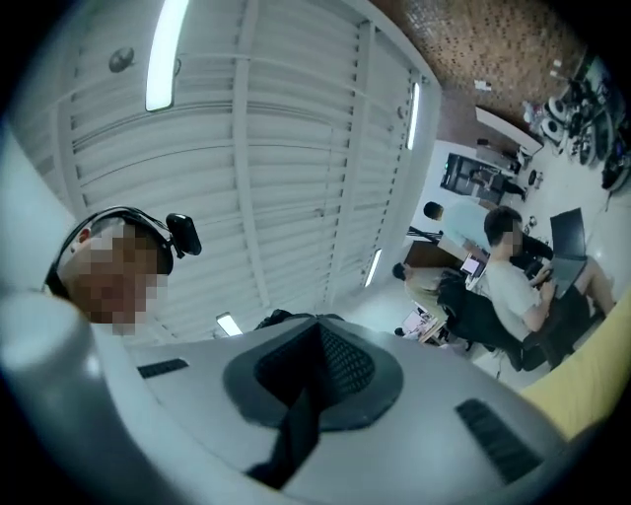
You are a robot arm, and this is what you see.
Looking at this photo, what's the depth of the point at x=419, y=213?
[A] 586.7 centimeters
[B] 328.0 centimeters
A
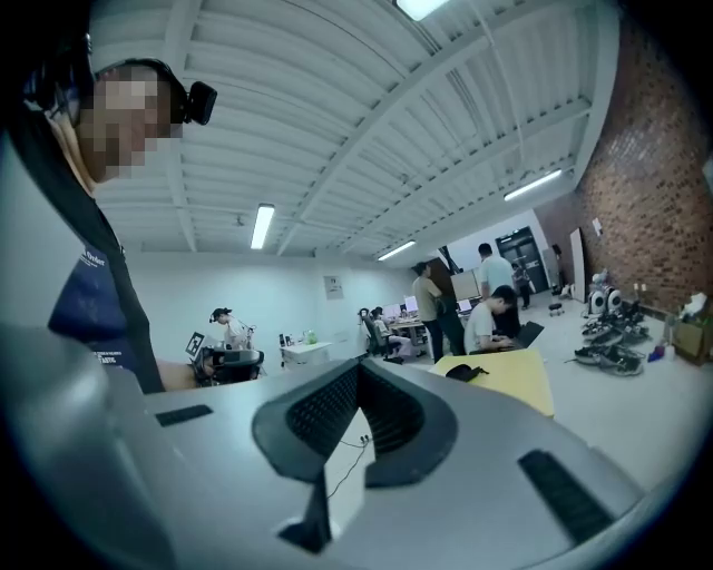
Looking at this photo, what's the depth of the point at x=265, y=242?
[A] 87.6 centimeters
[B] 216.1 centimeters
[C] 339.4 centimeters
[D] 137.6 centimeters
C
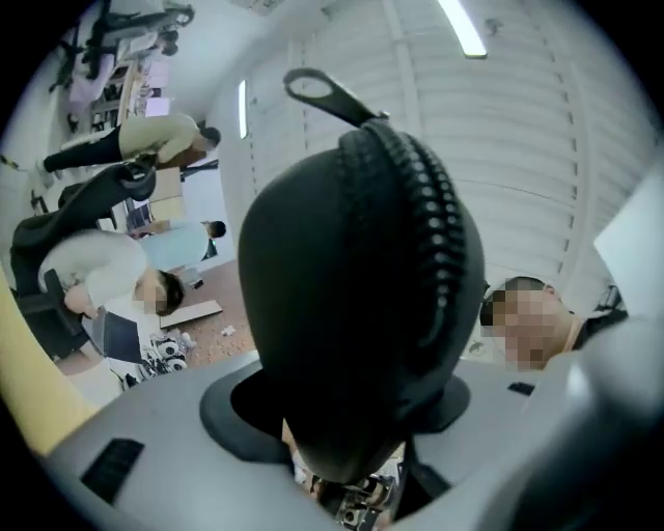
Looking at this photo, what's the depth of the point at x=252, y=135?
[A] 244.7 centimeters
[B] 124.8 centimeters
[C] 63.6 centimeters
A
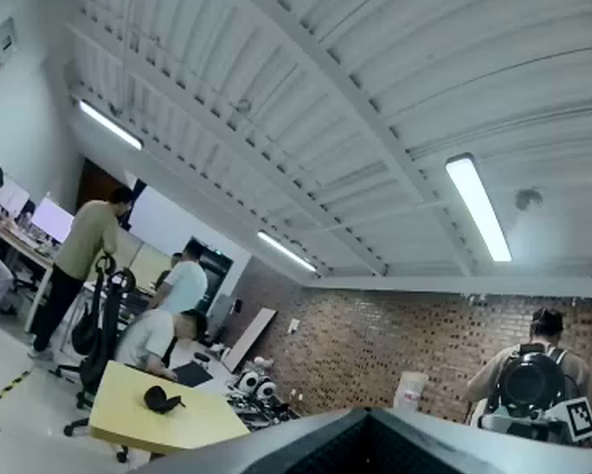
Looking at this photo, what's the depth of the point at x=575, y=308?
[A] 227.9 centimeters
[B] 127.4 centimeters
B
